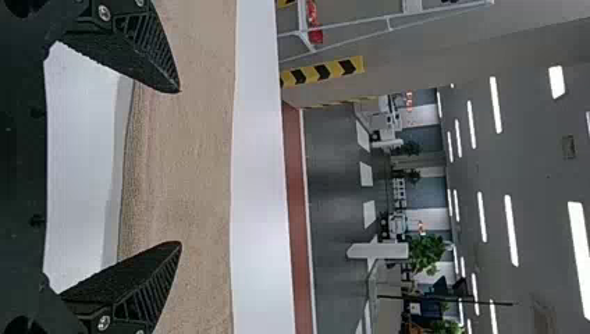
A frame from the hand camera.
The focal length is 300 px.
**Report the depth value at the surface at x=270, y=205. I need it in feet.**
about 1.8 feet

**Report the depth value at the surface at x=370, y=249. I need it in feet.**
about 15.2 feet

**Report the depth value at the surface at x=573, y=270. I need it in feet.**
about 11.0 feet

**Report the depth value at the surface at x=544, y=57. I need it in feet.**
about 7.1 feet

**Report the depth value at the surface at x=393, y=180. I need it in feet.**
about 33.4 feet

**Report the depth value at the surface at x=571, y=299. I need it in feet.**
about 11.4 feet

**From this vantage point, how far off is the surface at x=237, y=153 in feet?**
about 1.5 feet

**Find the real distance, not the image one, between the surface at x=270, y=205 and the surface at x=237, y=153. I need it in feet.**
about 0.4 feet

